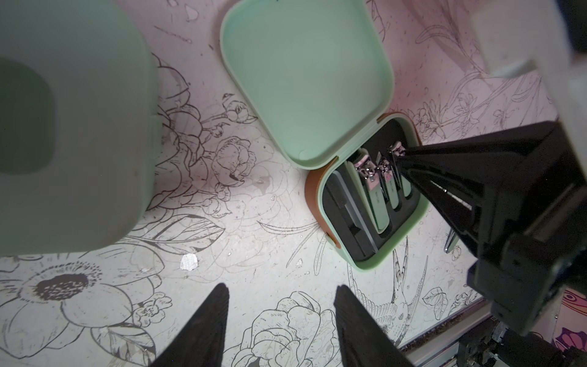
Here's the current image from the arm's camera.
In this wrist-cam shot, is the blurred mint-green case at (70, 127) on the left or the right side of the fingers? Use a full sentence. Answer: With the gripper as reference, the blurred mint-green case at (70, 127) sits to the left.
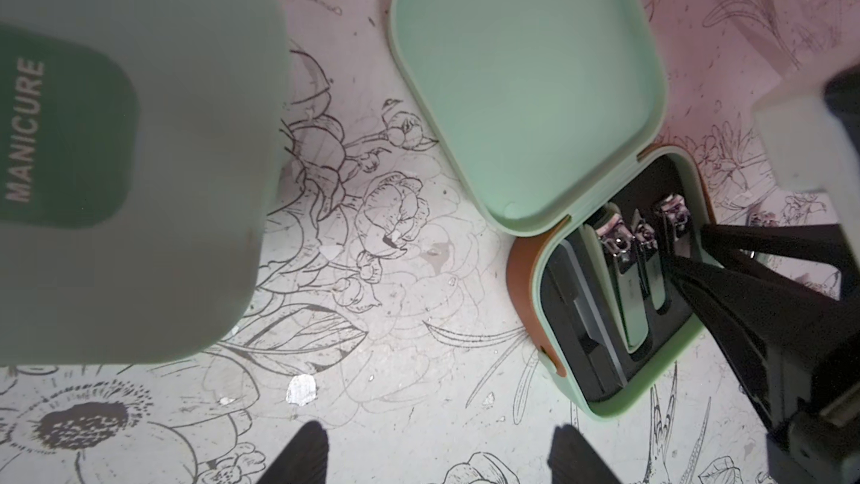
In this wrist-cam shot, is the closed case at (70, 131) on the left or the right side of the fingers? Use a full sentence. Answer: With the gripper as reference, the closed case at (70, 131) sits to the left.
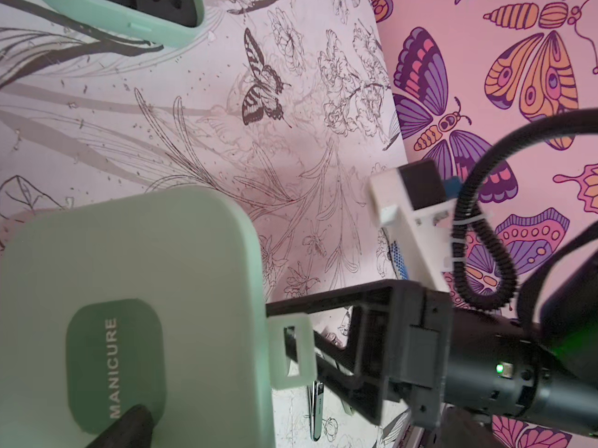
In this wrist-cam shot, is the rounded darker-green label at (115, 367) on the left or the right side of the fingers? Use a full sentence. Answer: With the gripper as reference, the rounded darker-green label at (115, 367) sits to the left.
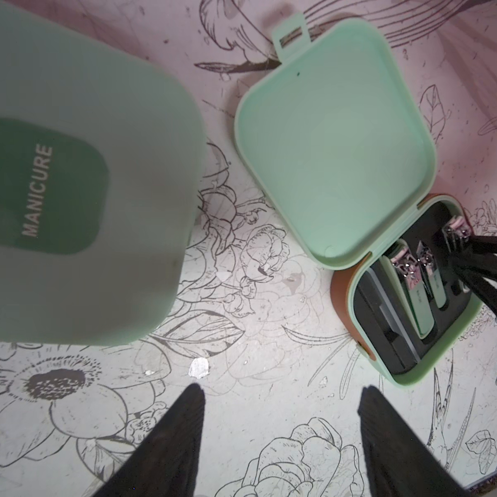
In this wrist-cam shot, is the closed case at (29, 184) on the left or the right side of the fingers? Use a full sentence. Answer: With the gripper as reference, the closed case at (29, 184) sits to the left.
